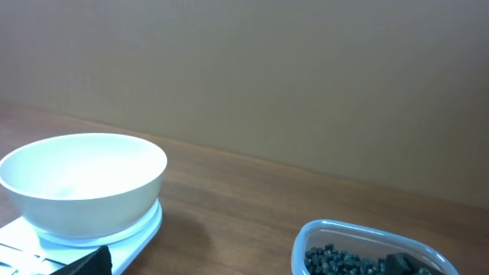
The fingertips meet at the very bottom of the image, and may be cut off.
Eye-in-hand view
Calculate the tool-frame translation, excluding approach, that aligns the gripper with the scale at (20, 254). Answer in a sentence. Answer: The sideways and vertical offset from the gripper's axis to the scale at (20, 254) is 24 cm to the left and 14 cm down.
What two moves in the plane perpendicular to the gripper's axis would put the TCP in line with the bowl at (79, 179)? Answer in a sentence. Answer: In gripper coordinates, pointing the fingers straight at the bowl at (79, 179) calls for a shift of 23 cm to the left and 11 cm down.
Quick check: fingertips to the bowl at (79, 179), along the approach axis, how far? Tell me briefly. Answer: Roughly 27 cm ahead of the tips.
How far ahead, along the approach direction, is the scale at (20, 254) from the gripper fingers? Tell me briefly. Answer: Something like 15 cm.
